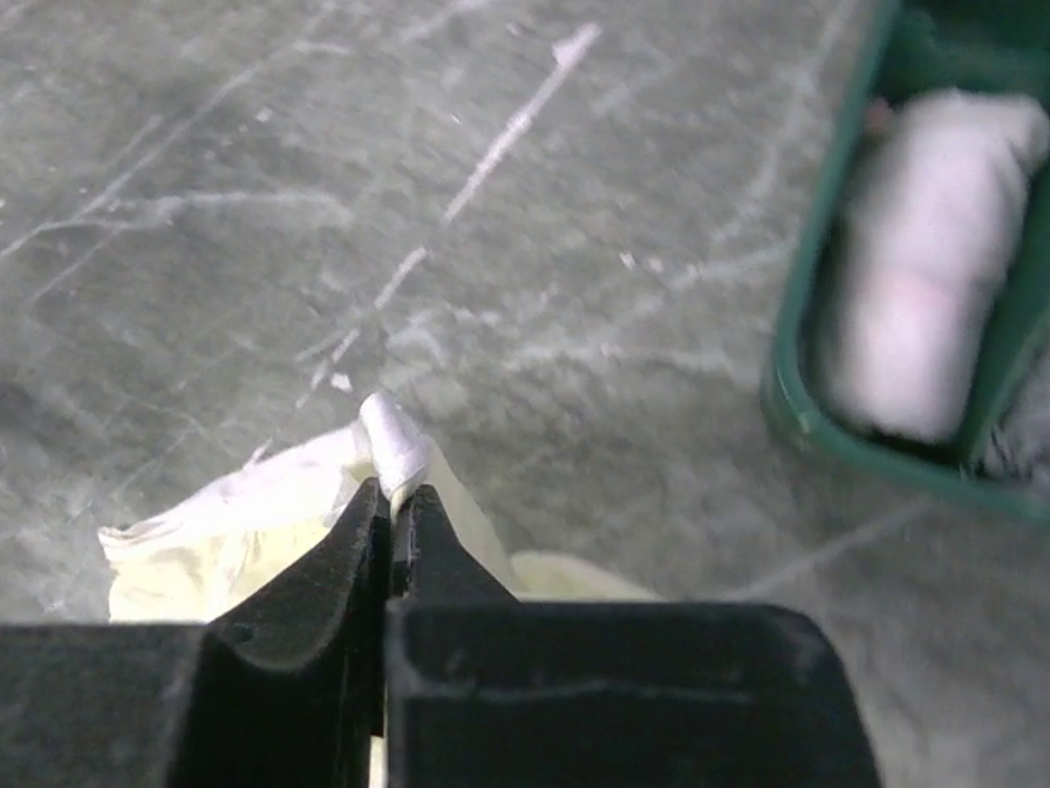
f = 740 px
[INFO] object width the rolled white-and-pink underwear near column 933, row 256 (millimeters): 45
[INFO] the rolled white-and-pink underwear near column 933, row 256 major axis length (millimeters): 101
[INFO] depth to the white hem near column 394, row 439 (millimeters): 161
